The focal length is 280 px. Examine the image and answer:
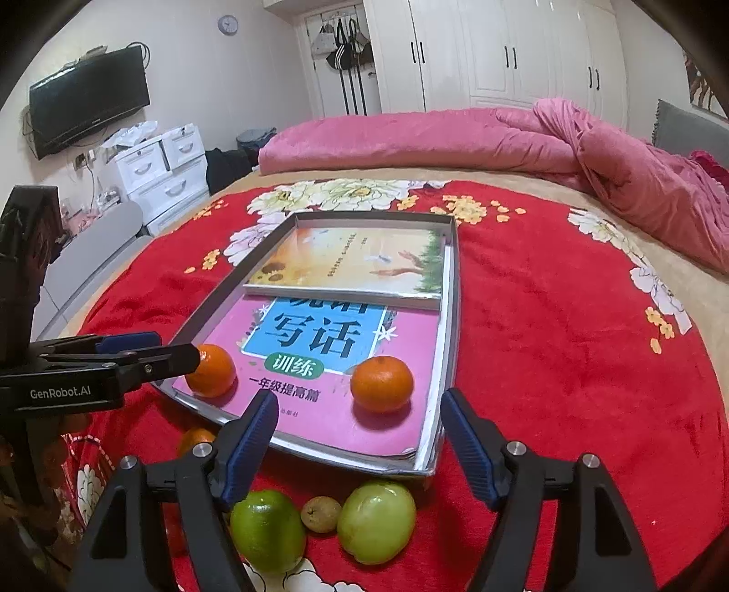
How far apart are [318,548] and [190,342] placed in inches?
7.96

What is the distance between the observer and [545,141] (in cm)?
47.4

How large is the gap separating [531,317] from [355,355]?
0.509 ft

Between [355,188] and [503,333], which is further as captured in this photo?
[355,188]

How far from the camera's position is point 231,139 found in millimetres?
1745

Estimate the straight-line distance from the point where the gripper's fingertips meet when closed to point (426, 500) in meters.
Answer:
0.074

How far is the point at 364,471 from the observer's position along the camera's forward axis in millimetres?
121

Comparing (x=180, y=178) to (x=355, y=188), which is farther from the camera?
(x=180, y=178)

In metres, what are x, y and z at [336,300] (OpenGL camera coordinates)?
(-0.024, 0.017, -0.260)

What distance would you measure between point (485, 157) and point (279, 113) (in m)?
2.597

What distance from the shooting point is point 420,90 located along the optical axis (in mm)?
1792

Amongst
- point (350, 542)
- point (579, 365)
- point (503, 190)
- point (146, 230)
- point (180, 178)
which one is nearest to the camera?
point (350, 542)

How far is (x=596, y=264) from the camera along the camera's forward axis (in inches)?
9.27

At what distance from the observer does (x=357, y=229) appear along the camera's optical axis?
13.75 inches

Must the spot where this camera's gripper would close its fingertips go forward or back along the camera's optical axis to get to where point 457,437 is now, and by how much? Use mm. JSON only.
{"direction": "back", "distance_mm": 40}

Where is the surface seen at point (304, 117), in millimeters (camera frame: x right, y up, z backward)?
(-653, 2302, -2545)

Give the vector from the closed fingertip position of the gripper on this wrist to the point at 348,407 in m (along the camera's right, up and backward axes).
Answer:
(-0.010, -0.023, -0.051)

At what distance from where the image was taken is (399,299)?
24.2 centimetres

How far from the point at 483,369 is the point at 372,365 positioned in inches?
3.28

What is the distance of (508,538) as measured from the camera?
4.0 cm

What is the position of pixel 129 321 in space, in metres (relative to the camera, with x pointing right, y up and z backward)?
(-0.334, -0.003, -0.300)

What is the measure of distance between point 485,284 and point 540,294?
5.7 cm

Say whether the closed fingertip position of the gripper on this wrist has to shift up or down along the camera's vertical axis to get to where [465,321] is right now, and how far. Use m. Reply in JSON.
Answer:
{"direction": "up", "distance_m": 0.035}

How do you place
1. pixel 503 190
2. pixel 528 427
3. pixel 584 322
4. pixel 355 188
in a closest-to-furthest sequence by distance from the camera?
pixel 528 427
pixel 584 322
pixel 503 190
pixel 355 188

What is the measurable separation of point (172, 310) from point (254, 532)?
11.71 inches

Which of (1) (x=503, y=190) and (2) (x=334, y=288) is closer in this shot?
(2) (x=334, y=288)

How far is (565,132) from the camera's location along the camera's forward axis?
1.508 feet
